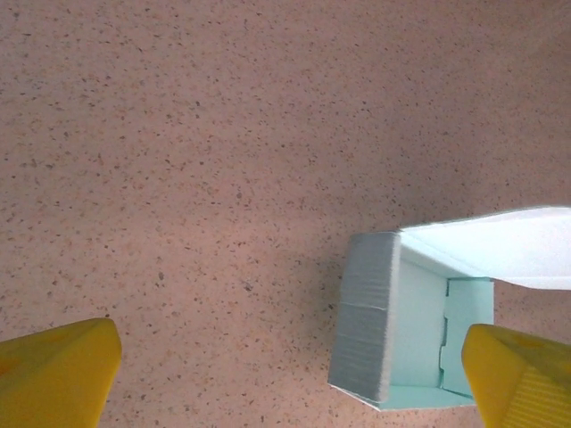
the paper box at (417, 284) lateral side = right
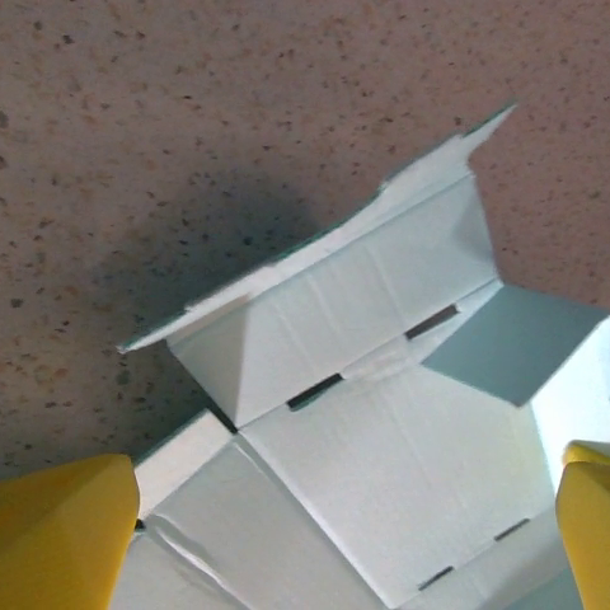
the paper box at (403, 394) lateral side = right
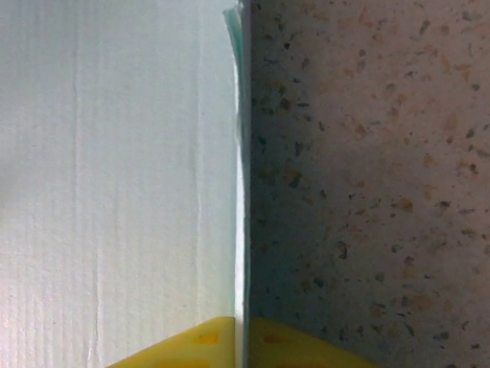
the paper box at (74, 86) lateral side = left
